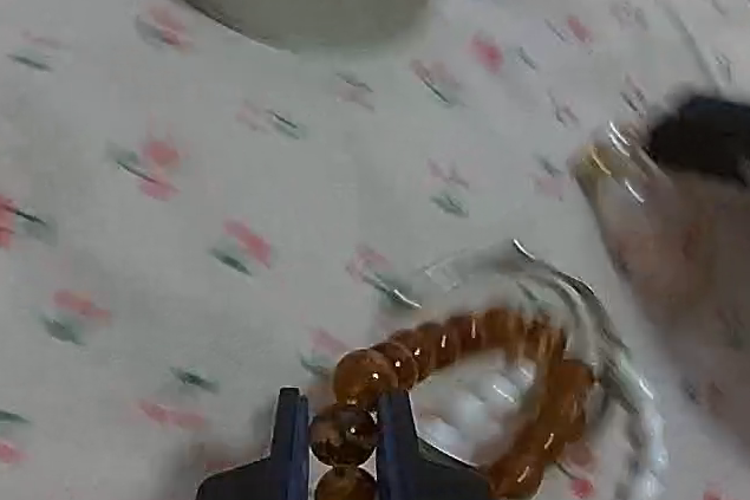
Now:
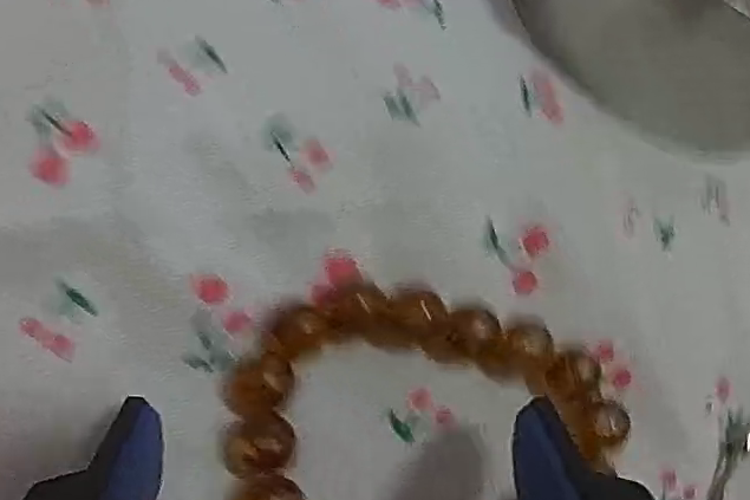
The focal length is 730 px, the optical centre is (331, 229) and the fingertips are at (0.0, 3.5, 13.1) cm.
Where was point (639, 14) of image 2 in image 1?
out of view
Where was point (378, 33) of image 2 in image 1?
[19, 9]
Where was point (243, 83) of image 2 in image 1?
out of view
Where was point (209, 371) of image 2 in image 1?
out of view
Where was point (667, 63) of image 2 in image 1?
out of view
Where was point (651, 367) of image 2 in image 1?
[287, 242]
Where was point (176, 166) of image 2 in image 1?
out of view
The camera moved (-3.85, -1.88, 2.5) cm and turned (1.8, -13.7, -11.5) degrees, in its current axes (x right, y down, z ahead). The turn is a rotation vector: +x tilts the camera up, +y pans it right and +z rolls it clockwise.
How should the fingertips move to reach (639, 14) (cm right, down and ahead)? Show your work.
Match in image 1: out of view, so can't triangulate
Depth by eye: about 16.0 cm
Right of the camera: about 7.4 cm
Down from the camera: about -5.2 cm
From the fingertips = (right, down, depth) - fingertips = (7.4, -5.2, 16.0) - (0.0, 3.5, 13.1) = (7.4, -8.7, 2.9) cm
Between the fingers? no
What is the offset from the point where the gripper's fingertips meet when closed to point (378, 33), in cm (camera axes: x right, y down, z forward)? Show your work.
Match in image 1: (19, 9)
Lens distortion: too large to triangulate
Depth by eye: about 16.8 cm
Right of the camera = (x - centre x) * depth / focal length = (378 - 331) * 16.8 / 730 = 1.1 cm
Down from the camera = (y - centre y) * depth / focal length = (33 - 229) * 16.8 / 730 = -4.5 cm
From the fingertips = (right, down, depth) - fingertips = (1.1, -4.5, 16.8) - (0.0, 3.5, 13.1) = (1.1, -8.0, 3.7) cm
Between the fingers? no
